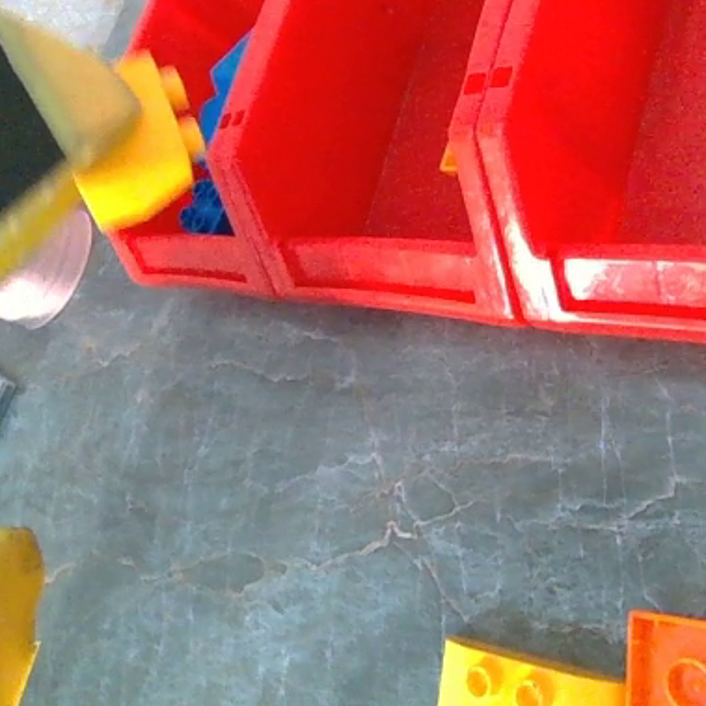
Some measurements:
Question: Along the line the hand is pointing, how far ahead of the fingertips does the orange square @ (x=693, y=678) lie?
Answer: To be level with the orange square @ (x=693, y=678), the gripper must still advance 56 millimetres.

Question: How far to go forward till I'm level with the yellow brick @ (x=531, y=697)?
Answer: The forward offset of the yellow brick @ (x=531, y=697) from the gripper's fingertips along the tool axis is 61 millimetres.

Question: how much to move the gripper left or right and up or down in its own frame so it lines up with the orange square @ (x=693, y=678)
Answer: In the gripper's frame, pointing the fingers straight at the orange square @ (x=693, y=678) calls for a shift of 74 millimetres to the right and 100 millimetres down.

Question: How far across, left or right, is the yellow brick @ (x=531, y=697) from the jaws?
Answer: The left/right displacement of the yellow brick @ (x=531, y=697) relative to the tool tip is 34 millimetres to the right.

